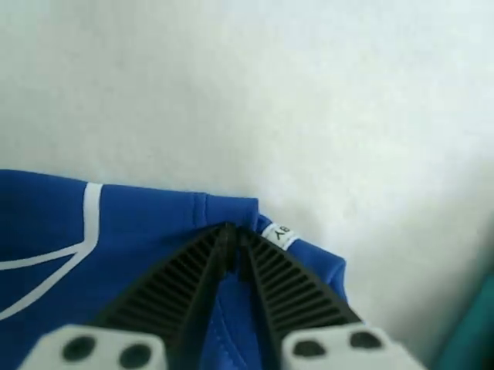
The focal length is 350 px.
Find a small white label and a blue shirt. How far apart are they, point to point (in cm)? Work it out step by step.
Small white label: at (278, 232), depth ≈ 12.2 cm
Blue shirt: at (132, 223), depth ≈ 12.0 cm
Offset in the image plane ≈ 5.1 cm
Depth offset = 12.2 - 12.0 = 0.2 cm
Distance = sqrt(offset in the image plane^2 + depth offset^2) = sqrt(5.1^2 + 0.2^2) = 5.1 cm
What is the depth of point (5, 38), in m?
0.110
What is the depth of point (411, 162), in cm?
11.9
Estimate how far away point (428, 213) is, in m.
0.123
